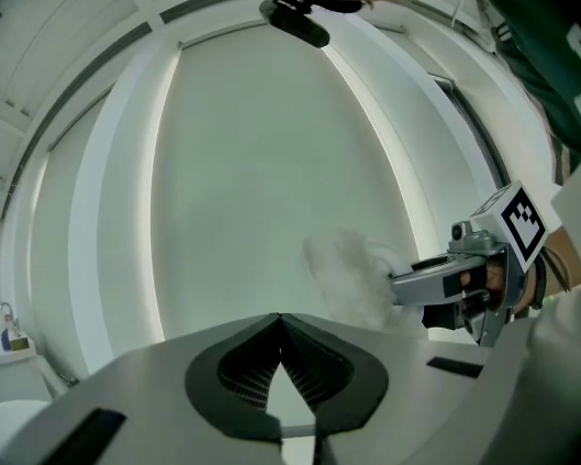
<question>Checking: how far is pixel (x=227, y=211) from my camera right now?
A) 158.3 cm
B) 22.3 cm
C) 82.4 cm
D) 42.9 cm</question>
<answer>D) 42.9 cm</answer>
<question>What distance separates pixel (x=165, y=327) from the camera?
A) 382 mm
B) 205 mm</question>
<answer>A) 382 mm</answer>
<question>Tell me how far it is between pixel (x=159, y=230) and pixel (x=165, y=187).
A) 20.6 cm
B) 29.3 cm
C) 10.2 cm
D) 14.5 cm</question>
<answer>D) 14.5 cm</answer>
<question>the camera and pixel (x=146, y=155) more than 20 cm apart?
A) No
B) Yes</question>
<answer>B) Yes</answer>
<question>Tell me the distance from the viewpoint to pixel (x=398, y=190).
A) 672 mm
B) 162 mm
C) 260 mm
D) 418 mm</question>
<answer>D) 418 mm</answer>
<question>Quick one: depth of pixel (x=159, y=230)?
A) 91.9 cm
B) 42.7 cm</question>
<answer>B) 42.7 cm</answer>
